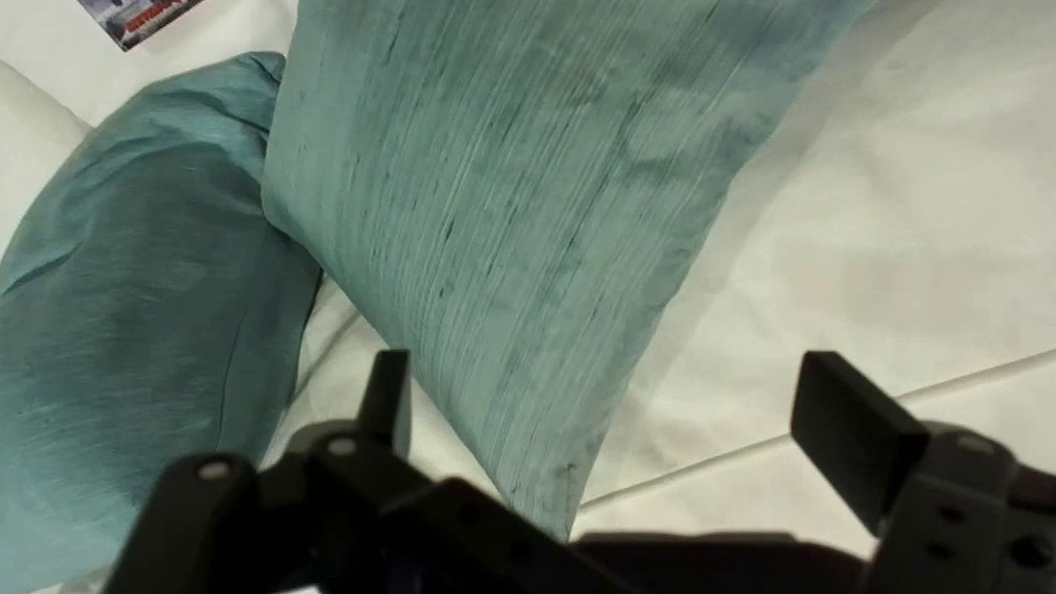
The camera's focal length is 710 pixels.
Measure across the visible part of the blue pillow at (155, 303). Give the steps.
Real size ≈ 50.2 cm
Edge pixels: (36, 588), (261, 54)
Size in the image = √((261 − 36)² + (588 − 54)²) = 579 px
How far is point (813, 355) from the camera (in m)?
0.153
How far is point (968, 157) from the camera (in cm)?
33.8
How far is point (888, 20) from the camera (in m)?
0.359
